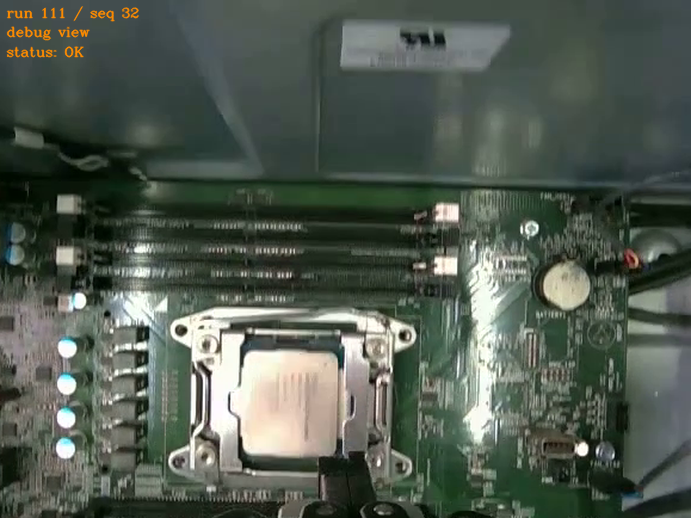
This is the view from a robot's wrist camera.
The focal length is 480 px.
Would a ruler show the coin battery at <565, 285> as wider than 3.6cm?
no
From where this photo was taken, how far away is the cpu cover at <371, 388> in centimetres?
approximately 19.4cm
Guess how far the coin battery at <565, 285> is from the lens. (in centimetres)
approximately 19.5cm
